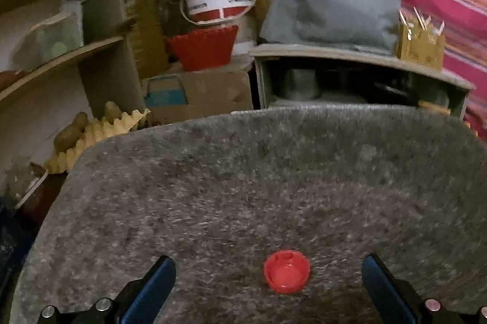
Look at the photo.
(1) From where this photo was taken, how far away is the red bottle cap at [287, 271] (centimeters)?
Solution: About 14.3 cm.
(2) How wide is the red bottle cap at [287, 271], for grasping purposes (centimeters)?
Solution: About 3.1 cm.
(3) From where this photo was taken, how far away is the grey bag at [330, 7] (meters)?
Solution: About 0.520 m.
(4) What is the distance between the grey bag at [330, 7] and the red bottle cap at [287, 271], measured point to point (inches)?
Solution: About 30.3 in.
